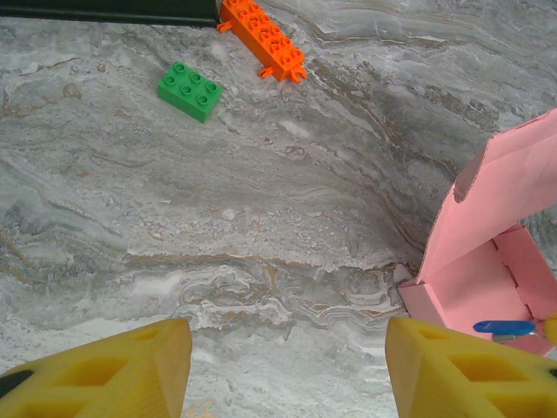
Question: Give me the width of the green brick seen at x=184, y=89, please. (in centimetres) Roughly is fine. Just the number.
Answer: 5

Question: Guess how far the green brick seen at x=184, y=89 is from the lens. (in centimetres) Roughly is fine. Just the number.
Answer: 30

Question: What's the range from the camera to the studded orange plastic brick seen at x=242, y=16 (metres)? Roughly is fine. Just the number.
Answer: 0.34

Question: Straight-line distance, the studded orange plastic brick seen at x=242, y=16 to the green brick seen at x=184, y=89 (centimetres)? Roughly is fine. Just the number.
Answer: 11

